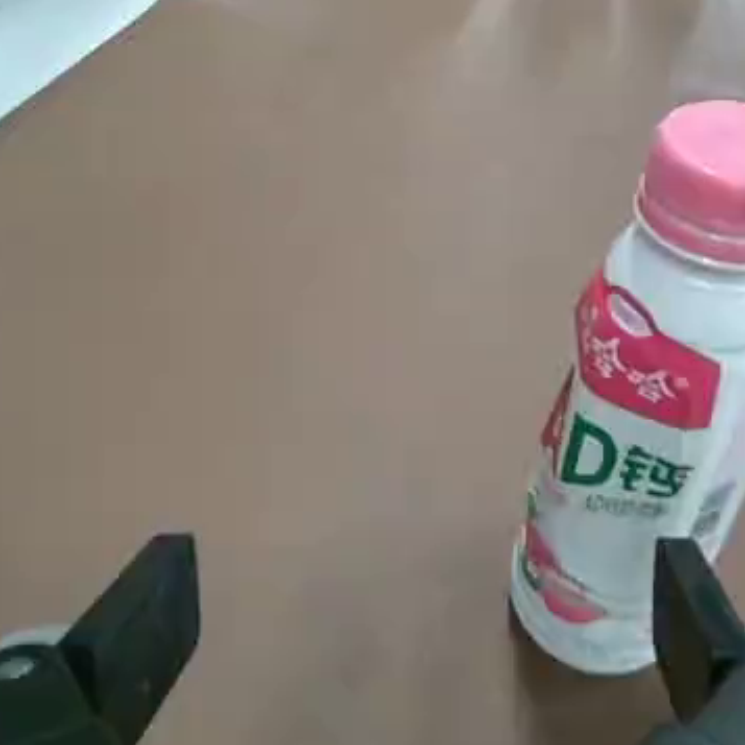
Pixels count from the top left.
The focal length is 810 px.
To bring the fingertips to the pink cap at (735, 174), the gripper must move six centimetres right, seven centimetres up and three centimetres forward.
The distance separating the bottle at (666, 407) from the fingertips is eight centimetres.
